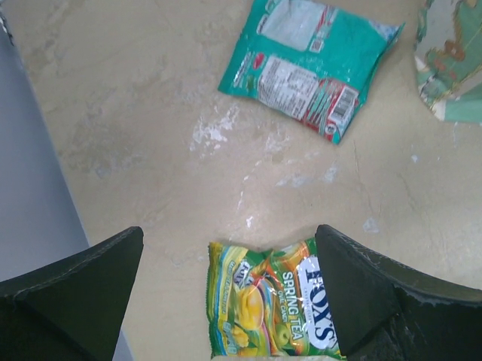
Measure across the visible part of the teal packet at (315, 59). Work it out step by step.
True span ≈ 14.8 cm
Endpoints: (244, 27), (369, 84)
Span in the image = √((369 - 244)² + (84 - 27)²) = 137 px
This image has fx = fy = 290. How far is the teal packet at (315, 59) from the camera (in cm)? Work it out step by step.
Depth = focal length · true span / span in the image = 290 · 14.8 / 137 = 31.3 cm
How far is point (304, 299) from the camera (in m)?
0.298
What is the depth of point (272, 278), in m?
0.304
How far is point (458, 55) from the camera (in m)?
0.217
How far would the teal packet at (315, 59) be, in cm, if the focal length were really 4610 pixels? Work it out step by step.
Depth = focal length · true span / span in the image = 4610 · 14.8 / 137 = 498.0 cm
